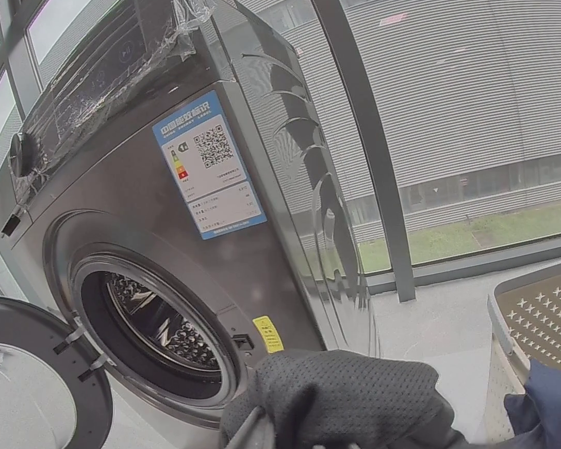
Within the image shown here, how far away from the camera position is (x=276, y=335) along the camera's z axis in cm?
26.6

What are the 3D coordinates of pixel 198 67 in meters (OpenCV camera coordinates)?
(-0.061, -0.119, 0.185)

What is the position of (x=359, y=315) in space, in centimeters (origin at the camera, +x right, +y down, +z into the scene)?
(14.4, 16.2, 45.4)

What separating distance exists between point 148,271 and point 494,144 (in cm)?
107.8

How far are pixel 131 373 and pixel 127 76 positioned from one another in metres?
0.520

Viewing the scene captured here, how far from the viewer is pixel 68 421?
0.370 meters

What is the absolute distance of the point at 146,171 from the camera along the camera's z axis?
0.762 ft

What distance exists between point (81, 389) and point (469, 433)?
0.846 m

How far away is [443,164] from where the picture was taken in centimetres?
85.7

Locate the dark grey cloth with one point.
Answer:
(348, 407)

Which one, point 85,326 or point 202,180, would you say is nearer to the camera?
point 202,180

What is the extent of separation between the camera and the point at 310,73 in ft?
2.674

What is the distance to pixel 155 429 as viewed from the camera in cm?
56.8

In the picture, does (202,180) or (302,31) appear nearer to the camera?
(202,180)

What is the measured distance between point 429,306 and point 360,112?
0.681m

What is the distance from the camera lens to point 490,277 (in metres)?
0.824

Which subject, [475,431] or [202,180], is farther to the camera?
[475,431]

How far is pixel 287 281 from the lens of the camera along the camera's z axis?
0.775ft
